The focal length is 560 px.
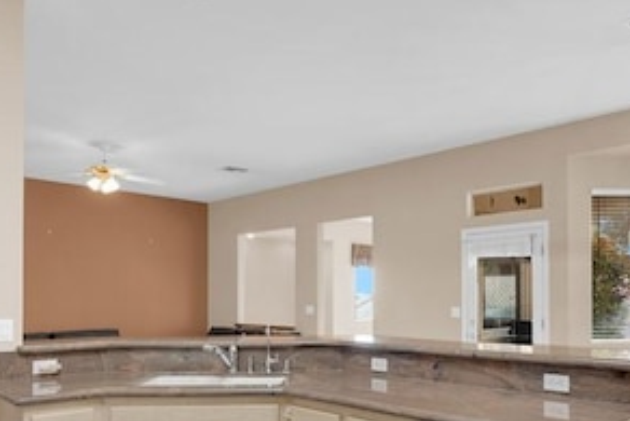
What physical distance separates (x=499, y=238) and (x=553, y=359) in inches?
139

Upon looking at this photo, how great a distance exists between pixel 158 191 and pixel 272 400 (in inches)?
273

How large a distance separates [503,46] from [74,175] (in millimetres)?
6244

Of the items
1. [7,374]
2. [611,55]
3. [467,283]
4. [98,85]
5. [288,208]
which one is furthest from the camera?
[288,208]

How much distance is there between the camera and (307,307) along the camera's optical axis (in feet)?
25.5

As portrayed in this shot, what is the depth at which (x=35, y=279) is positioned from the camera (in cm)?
811

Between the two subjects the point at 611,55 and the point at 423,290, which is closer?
the point at 611,55

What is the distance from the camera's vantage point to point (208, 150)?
659cm

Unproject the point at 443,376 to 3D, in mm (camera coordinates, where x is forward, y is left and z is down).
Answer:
(2636, -639, 824)

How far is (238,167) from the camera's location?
7.34 metres

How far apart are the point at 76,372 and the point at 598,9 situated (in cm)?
353

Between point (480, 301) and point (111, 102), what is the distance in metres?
3.89

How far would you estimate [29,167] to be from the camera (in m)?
7.62

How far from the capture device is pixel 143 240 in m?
9.16

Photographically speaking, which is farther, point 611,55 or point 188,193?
point 188,193

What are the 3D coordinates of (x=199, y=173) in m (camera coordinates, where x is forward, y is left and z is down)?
(7.78, 1.44, -0.41)

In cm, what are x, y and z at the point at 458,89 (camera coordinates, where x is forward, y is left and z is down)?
(450, -115, -92)

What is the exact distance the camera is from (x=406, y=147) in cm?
624

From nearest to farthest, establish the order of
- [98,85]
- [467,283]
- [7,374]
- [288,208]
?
1. [7,374]
2. [98,85]
3. [467,283]
4. [288,208]

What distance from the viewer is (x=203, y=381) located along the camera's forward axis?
2958 mm

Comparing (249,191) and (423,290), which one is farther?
(249,191)

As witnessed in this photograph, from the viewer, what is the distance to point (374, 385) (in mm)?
2670

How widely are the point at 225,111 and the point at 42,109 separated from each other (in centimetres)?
154
